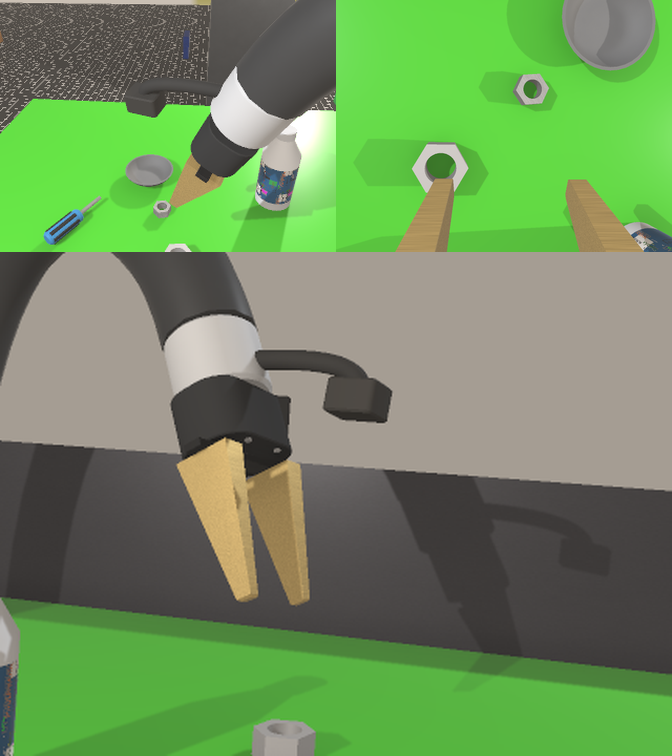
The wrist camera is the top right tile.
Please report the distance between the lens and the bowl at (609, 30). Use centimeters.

Approximately 25.6 centimeters.

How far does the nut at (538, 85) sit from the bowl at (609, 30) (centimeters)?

Approximately 8.8 centimeters.

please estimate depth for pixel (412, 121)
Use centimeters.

Approximately 22.8 centimeters.

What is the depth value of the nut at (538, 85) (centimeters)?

Approximately 24.0 centimeters.

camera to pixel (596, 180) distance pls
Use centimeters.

Approximately 26.4 centimeters.

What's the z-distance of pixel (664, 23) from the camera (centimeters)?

Approximately 27.2 centimeters.

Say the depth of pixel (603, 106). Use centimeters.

Approximately 26.2 centimeters.

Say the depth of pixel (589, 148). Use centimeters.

Approximately 26.1 centimeters.

